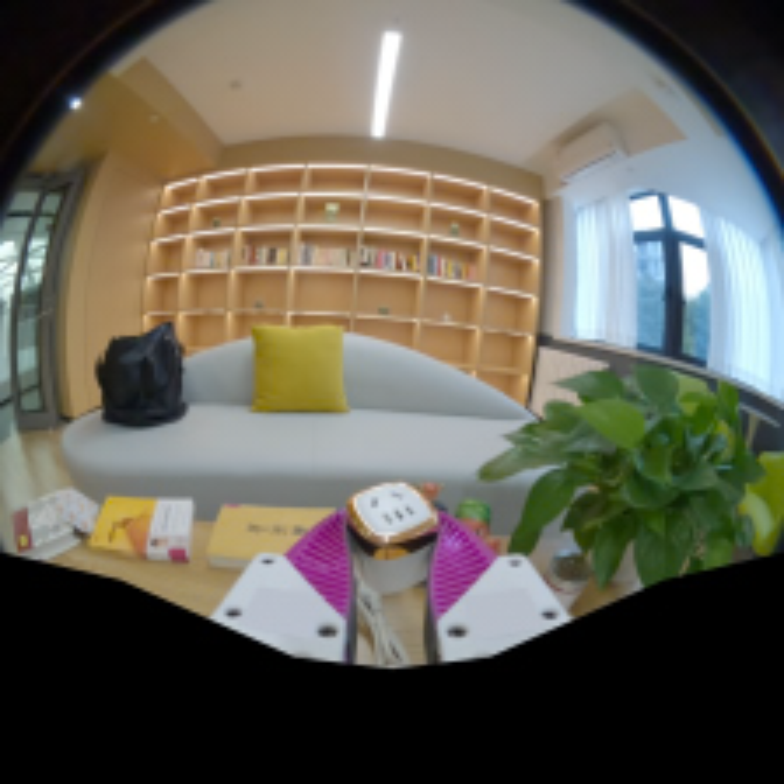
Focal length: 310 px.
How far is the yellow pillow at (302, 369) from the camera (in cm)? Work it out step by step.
True span ≈ 36.3 cm
Endpoints: (253, 369), (341, 369)
Apparent span = 341 - 253 = 88 px
Distance = focal length × true span / apparent span = 310 × 36.3 / 88 = 127.9 cm
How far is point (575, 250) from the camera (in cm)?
239.8
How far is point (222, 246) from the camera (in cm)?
233.4
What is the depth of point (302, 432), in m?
0.990
